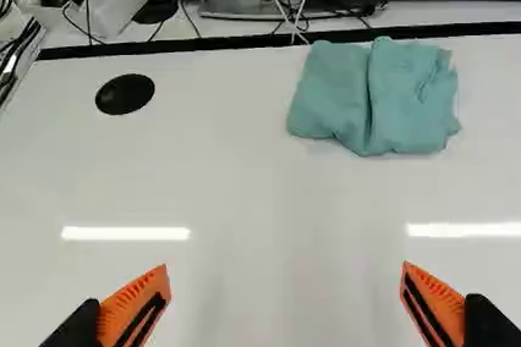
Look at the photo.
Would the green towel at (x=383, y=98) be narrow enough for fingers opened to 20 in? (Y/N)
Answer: Y.
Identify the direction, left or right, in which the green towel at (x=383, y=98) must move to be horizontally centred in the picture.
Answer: Left.
